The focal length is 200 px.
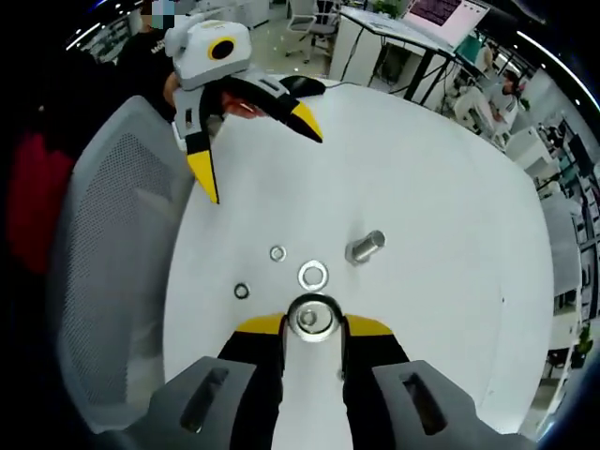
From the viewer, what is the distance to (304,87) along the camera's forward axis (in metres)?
0.32

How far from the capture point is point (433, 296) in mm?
231

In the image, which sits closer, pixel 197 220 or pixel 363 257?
pixel 363 257

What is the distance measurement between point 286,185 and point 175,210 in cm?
17.8

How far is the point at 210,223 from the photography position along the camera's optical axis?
0.24m

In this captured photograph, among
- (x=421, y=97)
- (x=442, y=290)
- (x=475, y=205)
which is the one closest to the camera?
(x=442, y=290)

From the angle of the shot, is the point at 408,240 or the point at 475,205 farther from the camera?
the point at 475,205

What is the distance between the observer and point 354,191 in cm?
27.0

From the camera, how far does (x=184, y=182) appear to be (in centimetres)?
27.0

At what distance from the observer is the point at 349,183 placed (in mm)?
274

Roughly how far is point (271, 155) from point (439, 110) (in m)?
2.23

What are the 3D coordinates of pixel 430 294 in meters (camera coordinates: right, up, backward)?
(0.174, -0.092, -0.231)

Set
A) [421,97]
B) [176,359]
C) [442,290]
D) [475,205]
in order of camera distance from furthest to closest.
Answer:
[421,97], [475,205], [442,290], [176,359]

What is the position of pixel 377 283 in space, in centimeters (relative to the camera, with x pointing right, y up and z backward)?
(8.8, -6.8, -23.1)

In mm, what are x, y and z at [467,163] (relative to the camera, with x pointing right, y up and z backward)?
(375, 154, -335)

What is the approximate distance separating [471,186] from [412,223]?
0.22 m

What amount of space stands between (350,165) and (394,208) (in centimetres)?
9.2

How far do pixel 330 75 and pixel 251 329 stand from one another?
2.10m

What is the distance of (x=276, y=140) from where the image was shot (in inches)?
11.45

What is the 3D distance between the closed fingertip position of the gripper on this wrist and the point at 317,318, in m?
0.004

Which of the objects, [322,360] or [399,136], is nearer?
[322,360]

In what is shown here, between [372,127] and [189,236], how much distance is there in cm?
35.3

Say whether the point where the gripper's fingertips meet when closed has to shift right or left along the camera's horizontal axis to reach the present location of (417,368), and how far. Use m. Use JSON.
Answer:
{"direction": "right", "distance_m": 0.034}

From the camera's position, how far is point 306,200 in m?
0.26

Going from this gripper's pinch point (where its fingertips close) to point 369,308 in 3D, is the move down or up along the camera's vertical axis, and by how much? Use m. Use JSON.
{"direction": "down", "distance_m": 0.035}

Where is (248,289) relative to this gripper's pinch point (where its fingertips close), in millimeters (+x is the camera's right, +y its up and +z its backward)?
(-71, -7, -91)

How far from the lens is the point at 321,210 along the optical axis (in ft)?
0.84
